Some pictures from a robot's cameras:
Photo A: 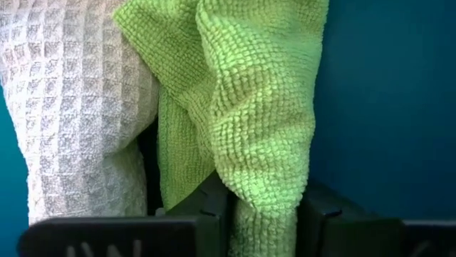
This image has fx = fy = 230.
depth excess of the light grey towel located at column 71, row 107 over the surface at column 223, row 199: 1.1 inches
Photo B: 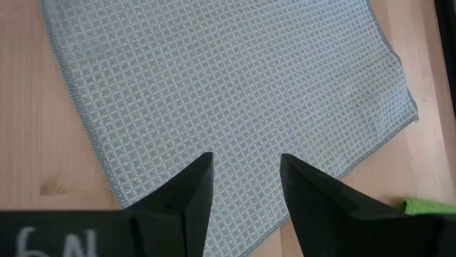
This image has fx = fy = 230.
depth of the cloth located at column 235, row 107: 8.5 inches
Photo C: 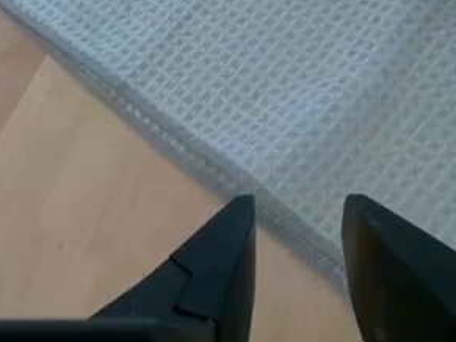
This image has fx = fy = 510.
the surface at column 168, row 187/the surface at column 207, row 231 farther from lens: The surface at column 168, row 187
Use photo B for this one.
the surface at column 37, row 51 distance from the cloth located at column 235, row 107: 6.3 inches
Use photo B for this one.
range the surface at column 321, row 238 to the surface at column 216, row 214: 5.5 inches
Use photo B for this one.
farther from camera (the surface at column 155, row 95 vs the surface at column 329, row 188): The surface at column 155, row 95
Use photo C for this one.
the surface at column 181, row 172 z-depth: 10.0 inches
